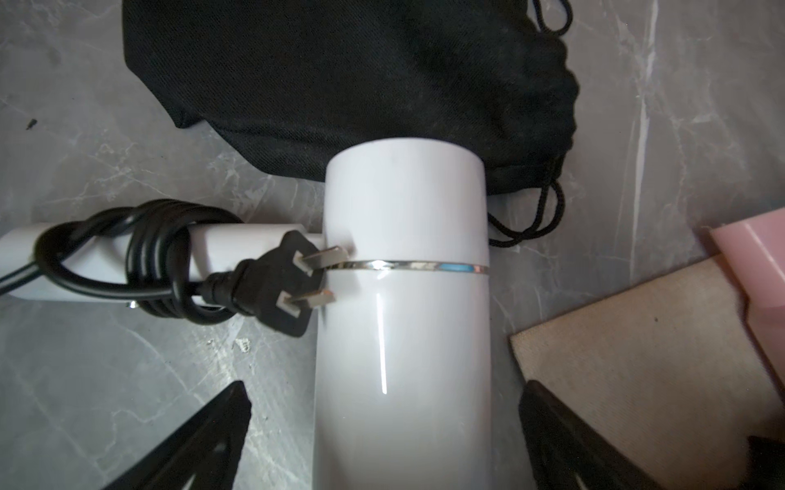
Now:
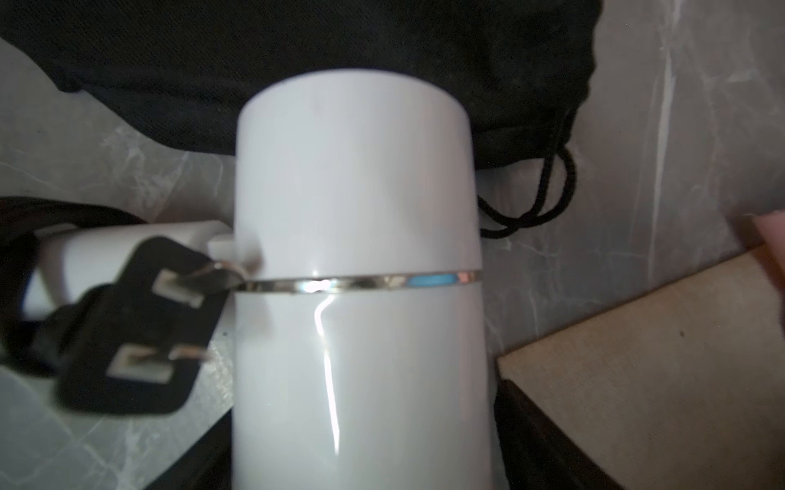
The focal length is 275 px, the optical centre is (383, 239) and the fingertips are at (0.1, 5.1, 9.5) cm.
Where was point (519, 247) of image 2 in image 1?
[526, 250]
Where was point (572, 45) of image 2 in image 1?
[559, 113]
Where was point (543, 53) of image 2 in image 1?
[539, 117]
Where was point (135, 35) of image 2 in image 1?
[252, 95]
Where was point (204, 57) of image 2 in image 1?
[297, 111]
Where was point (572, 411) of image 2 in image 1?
[569, 376]
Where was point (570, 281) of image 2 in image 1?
[567, 278]
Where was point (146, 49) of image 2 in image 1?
[259, 105]
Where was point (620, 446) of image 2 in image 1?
[608, 406]
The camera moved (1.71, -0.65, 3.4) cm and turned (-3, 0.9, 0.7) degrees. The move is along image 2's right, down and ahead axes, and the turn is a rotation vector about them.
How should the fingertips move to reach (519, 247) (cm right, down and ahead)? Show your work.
Same point in image 1: (526, 250)
Lens distortion: small
Without the rotation = (526, 250) rotated by (3, -0.9, -0.7) degrees = (521, 234)
Parallax in y = 234 - 247 = -13 px
Pixels from centre = 234 - 239 = -5 px
Depth = (focal length * move down - pixels from centre * move ahead) / parallax = (275 * (-0.65) - (-5) * 3.4) / (-13) = (-178.75 - (-17)) / (-13) = -161.75 / (-13) = 12.4 cm
Right of the camera = (x - centre x) * depth / focal length = (519 - 383) * 12.4 / 275 = 6.1 cm
Down from the camera = (y - centre y) * depth / focal length = (247 - 239) * 12.4 / 275 = 0.4 cm
Offset = (right, down, depth) - fingertips = (6.1, 0.4, 12.4) - (0.1, 5.1, 9.5) = (6.0, -4.7, 2.9) cm
Would closing now pinch that exact spot? no
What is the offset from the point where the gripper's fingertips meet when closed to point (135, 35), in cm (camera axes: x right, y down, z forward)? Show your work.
Same point in image 1: (252, 95)
Lens distortion: small
Without the rotation = (252, 95) rotated by (3, -0.9, -0.7) degrees = (241, 77)
Parallax in x = 241 - 135 = 106 px
Pixels from centre = 241 - 383 = -142 px
Depth = (focal length * move right - pixels from centre * move ahead) / parallax = (275 * 1.71 - (-142) * 3.4) / 106 = (470.25 - (-482.8)) / 106 = 953.05 / 106 = 9.0 cm
Right of the camera ~ -8.1 cm
Down from the camera ~ -6.2 cm
Offset = (right, down, depth) - fingertips = (-8.1, -6.2, 9.0) - (0.1, 5.1, 9.5) = (-8.2, -11.3, -0.5) cm
Would closing now pinch that exact spot? no
